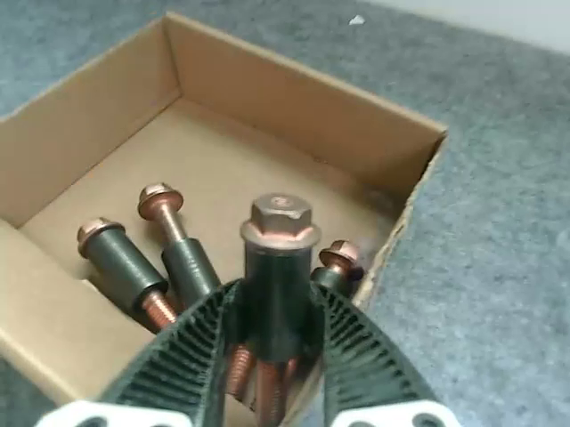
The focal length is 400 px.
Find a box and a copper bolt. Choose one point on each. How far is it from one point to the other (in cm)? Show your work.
Box: at (189, 107), depth ≈ 23.7 cm
Copper bolt: at (161, 200), depth ≈ 18.1 cm
Gap in the image plane ≈ 5.7 cm
Depth gap = 23.7 − 18.1 = 5.6 cm
Total distance = √(gap in the image plane² + depth gap²) = √(5.7² + 5.6²) = 8.0 cm
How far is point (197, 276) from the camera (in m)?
0.16
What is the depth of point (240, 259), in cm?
18.3
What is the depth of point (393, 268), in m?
0.18
